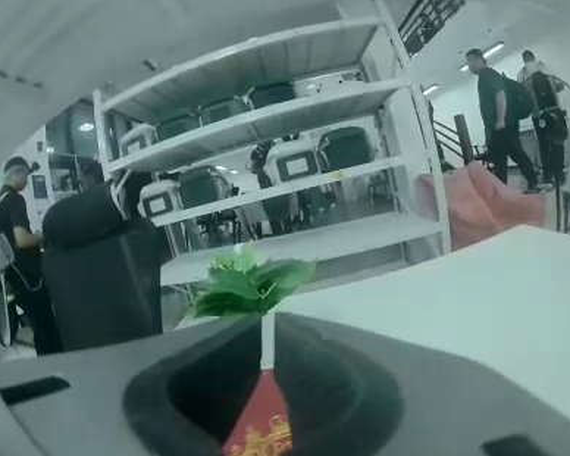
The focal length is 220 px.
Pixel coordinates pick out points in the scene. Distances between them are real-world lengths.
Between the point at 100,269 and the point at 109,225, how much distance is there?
5.47 inches

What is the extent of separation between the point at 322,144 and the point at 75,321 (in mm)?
1402

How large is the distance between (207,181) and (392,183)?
55.40 inches

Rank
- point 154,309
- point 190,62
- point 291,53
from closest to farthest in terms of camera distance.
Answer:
point 154,309 → point 190,62 → point 291,53

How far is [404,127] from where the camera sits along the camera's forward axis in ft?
4.754

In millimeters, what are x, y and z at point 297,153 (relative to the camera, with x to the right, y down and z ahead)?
(76, -430, 1236)

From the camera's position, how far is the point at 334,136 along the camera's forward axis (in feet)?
3.951

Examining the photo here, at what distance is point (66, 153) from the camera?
337.1cm

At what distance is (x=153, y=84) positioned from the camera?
103.3 cm

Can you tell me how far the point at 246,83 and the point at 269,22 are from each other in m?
1.112

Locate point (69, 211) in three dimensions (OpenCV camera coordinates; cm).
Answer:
(-67.9, -3.9, 51.7)

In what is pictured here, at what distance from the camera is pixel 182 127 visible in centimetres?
120.3

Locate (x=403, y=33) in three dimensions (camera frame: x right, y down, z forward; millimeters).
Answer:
(2809, -4325, 3642)

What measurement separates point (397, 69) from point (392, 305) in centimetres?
148.0

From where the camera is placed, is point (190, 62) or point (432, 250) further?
point (432, 250)

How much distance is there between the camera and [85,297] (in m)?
0.520

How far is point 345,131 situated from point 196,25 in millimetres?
1851

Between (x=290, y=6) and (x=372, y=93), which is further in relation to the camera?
(x=290, y=6)

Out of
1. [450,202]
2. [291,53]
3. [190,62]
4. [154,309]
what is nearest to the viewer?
[154,309]

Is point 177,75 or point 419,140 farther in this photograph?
point 419,140

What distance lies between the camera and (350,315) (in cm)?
40.1

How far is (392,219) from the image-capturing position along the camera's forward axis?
4.874 ft

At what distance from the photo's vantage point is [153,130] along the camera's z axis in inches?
49.04
